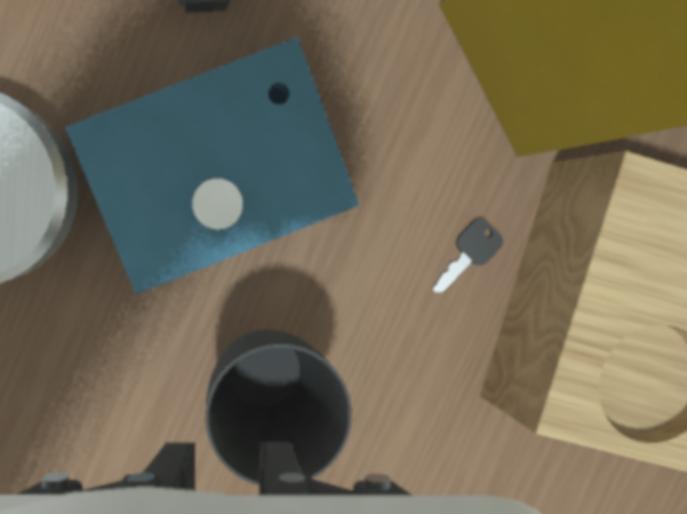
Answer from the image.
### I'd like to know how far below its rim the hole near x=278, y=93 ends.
17 millimetres

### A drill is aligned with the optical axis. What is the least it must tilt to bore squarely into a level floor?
11°

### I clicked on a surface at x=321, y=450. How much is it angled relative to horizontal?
89°

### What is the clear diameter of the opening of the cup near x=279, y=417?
53 millimetres

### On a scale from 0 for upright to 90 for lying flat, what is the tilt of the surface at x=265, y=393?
90°

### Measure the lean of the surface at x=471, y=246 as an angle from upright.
88°

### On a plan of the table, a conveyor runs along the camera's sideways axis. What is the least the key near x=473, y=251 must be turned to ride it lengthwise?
46°

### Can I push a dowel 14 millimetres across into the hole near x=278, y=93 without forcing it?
no

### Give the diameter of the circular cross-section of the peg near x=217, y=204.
21 millimetres

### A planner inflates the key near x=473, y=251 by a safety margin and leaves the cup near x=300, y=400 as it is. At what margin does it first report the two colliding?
72 millimetres

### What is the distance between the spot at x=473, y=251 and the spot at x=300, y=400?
112 millimetres

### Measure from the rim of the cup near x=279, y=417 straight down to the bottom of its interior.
84 millimetres

